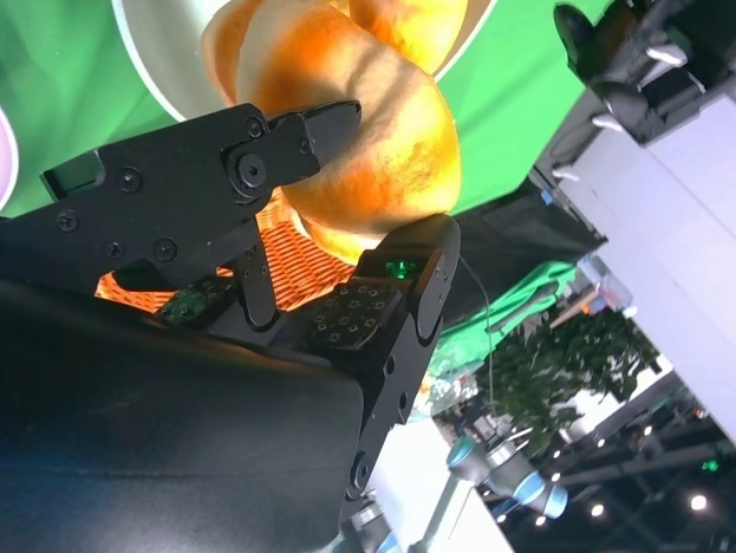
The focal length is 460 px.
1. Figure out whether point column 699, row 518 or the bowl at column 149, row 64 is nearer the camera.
The bowl at column 149, row 64.
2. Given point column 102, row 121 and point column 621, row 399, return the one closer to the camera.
Closer: point column 102, row 121
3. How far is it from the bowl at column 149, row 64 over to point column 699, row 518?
Roughly 5.05 metres.
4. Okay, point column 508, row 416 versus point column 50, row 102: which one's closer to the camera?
Point column 50, row 102 is the nearer one.
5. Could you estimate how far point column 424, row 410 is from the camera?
It's 0.96 metres away.
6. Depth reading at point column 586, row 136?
It's roughly 2.29 metres from the lens.
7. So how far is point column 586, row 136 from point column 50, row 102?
Around 2.48 metres, point to point.
